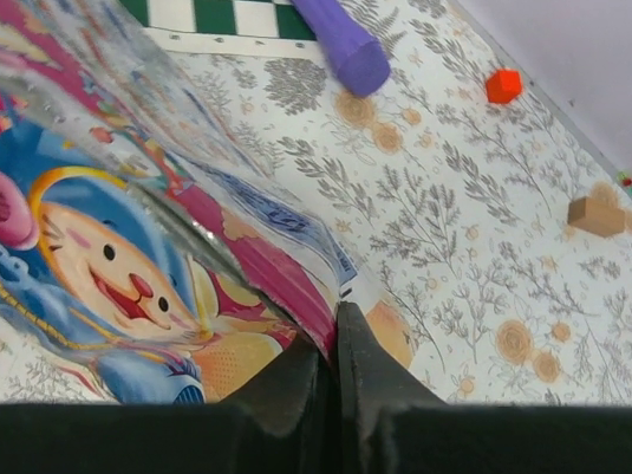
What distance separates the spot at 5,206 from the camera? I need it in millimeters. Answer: Approximately 193mm
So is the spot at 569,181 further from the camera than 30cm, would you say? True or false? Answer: True
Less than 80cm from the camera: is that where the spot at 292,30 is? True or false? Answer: True
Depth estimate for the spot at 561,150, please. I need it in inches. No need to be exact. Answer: Approximately 21in
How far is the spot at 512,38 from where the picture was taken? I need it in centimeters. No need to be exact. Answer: Approximately 55cm
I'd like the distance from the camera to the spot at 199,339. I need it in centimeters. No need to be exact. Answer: Approximately 19cm
